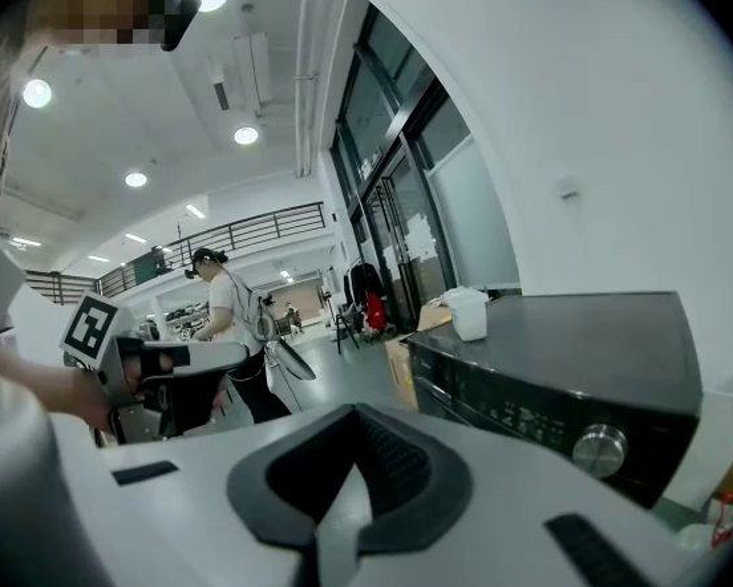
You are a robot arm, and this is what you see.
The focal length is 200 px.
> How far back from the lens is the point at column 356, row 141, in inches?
128.6 in.
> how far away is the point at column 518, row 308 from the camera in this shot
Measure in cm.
52.3 cm.
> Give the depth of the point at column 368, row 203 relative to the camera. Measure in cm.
339.7 cm.
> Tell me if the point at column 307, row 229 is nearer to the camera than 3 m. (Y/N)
N.
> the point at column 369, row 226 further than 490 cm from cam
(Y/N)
N.
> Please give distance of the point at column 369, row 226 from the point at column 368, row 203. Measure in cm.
40.2 cm.
